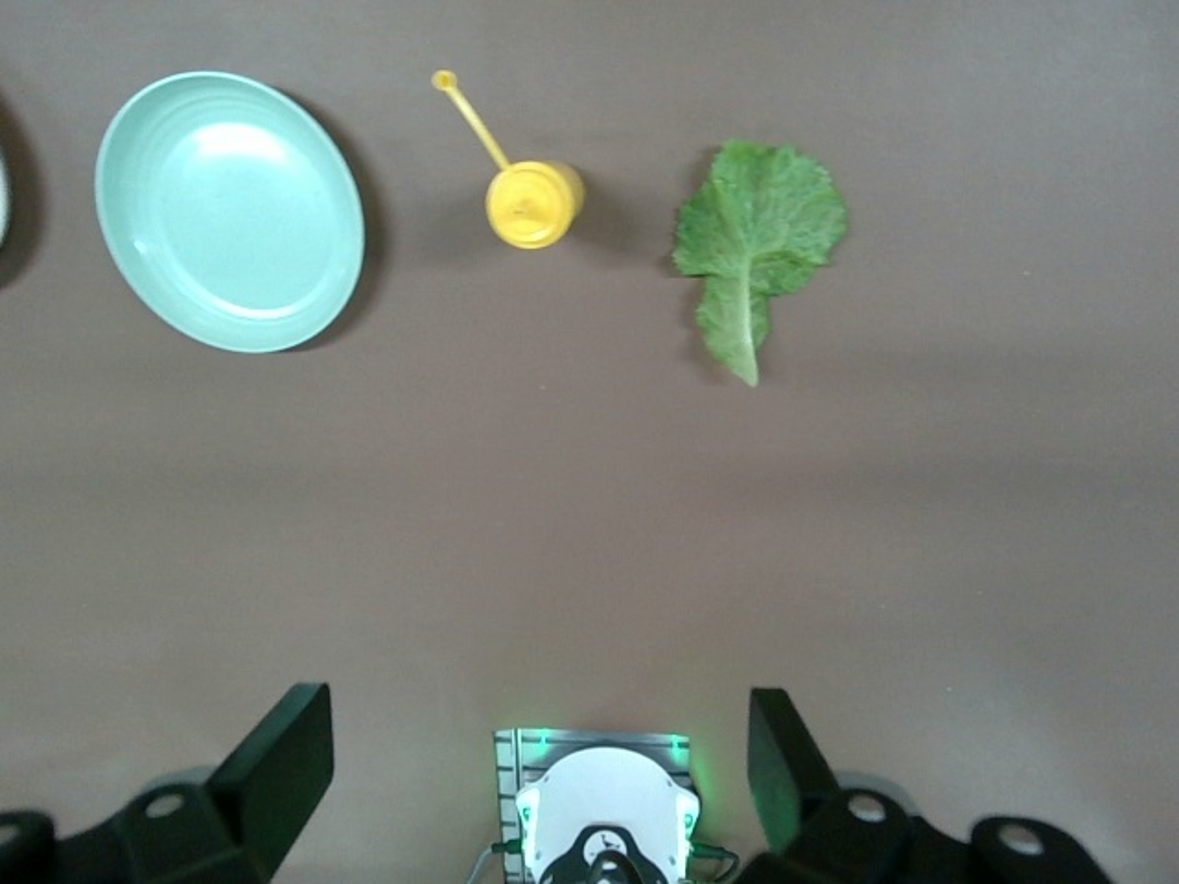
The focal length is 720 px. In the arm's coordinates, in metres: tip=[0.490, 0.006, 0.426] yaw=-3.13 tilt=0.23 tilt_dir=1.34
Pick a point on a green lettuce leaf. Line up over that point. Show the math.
Green lettuce leaf: pixel (763, 221)
Where the gripper would land: (605, 337)
Error right in the image ≈ 0.116 m
Error up in the image ≈ 0.090 m
Image right, in the arm's axes = (cos(yaw), sin(yaw)) = (cos(-3.13), sin(-3.13)) = (-1.000, -0.012)
Image up, in the arm's axes = (-sin(yaw), cos(yaw)) = (0.012, -1.000)
Move = error right · image right + error up · image up = 0.116 · (-1.000, -0.012) + 0.090 · (0.012, -1.000) = (-0.115, -0.091) m
Goal = tip + move = (0.490, 0.006) + (-0.115, -0.091) = (0.375, -0.085) m
Length of the move = √((-0.115)² + (-0.091)²) = 0.147 m
Lined up already (within 0.02 m)? 0.147 ≥ 0.02, so no
